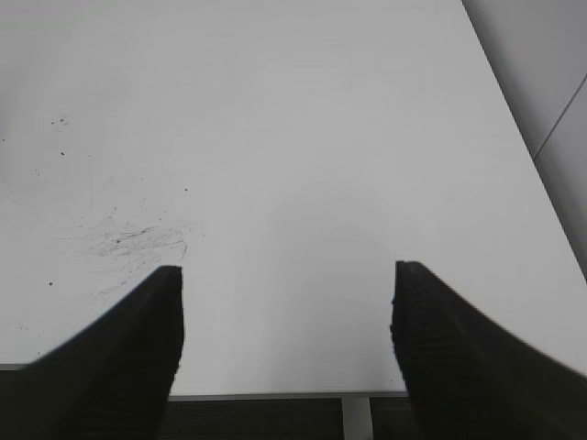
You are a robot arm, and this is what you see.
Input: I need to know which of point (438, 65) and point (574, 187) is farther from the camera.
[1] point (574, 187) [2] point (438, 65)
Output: [2] point (438, 65)
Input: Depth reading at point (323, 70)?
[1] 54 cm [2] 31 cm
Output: [1] 54 cm
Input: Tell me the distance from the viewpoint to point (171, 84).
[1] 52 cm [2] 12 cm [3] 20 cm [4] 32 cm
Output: [1] 52 cm
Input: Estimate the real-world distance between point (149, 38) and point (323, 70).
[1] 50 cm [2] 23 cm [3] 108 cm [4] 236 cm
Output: [2] 23 cm
